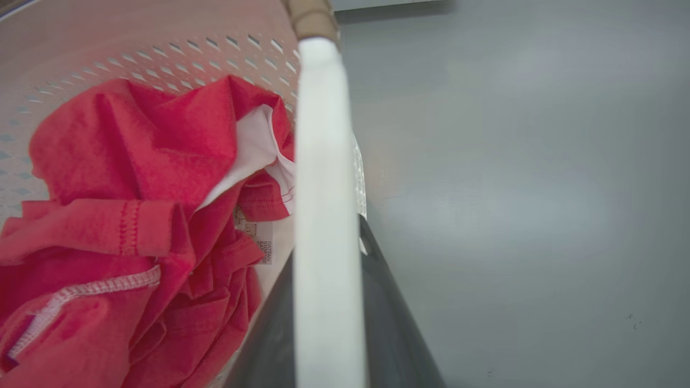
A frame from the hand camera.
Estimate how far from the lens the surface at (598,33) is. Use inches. approx. 12.0in
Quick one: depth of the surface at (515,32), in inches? approx. 13.1in
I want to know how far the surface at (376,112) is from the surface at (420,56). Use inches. approx. 3.8in
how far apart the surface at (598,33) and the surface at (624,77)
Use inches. approx. 2.5in
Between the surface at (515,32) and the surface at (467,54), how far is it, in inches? approx. 2.8in
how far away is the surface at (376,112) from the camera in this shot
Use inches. approx. 13.6in
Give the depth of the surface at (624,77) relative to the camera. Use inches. approx. 11.7in
